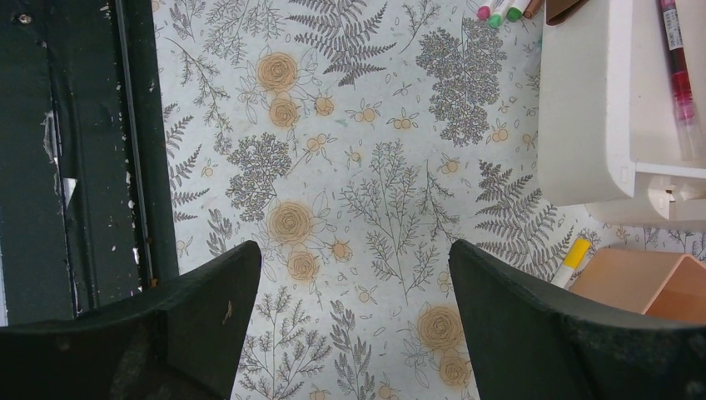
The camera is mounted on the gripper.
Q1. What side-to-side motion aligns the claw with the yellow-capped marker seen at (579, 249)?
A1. right: 212 mm

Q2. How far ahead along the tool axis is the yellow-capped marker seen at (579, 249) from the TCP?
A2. roughly 102 mm

